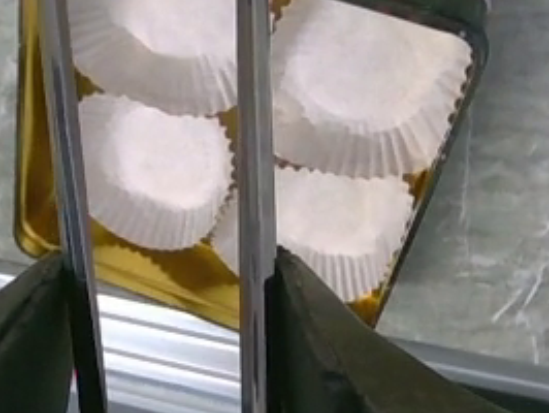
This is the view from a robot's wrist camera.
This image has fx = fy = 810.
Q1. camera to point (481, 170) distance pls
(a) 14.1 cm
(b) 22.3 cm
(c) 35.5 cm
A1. c

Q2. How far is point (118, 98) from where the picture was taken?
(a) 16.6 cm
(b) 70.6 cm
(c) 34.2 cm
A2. c

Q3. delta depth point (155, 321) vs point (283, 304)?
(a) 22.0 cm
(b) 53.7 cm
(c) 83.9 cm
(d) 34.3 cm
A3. d

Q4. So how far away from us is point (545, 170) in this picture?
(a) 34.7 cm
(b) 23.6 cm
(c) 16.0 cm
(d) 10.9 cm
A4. a

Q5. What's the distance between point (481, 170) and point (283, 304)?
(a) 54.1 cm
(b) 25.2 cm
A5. b

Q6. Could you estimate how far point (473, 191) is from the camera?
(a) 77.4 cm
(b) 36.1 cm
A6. b

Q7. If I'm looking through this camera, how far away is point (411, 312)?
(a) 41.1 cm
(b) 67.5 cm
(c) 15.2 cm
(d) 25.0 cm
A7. a

